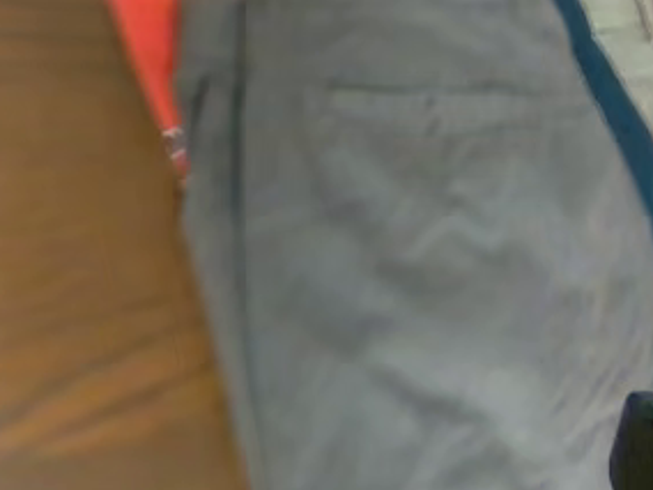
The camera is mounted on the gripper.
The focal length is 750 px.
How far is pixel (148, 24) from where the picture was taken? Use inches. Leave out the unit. 15.7
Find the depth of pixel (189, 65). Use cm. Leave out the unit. 39.8
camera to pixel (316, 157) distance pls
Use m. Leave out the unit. 0.396
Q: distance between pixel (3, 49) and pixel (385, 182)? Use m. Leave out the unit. 0.214
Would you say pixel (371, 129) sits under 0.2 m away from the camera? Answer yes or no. No.
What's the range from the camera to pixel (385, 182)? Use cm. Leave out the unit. 40.4
